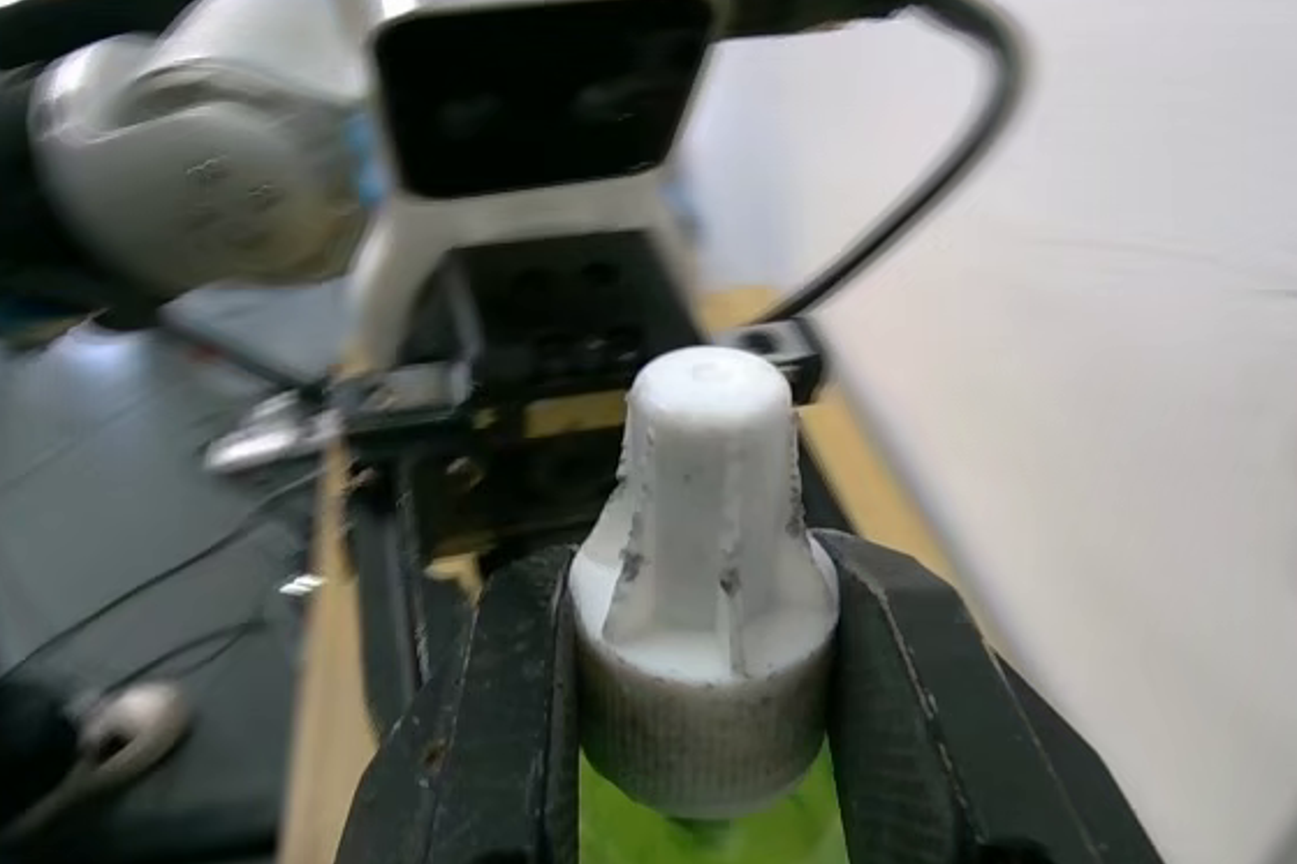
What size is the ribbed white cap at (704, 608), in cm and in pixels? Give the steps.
Physical size ≈ 4.4 cm
Endpoints: (684, 351), (721, 815)
Apparent size = √((721 − 684)² + (815 − 351)²) = 465 px
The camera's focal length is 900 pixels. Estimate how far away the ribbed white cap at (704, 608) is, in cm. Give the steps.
Distance = focal length × physical size ÷ apparent size = 900 × 4.4 ÷ 465 = 8.5 cm
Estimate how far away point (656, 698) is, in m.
0.080
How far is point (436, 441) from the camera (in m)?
0.137
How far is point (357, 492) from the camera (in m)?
0.153
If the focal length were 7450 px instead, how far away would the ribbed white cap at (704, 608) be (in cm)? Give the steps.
Distance = focal length × physical size ÷ apparent size = 7450 × 4.4 ÷ 465 = 70.5 cm
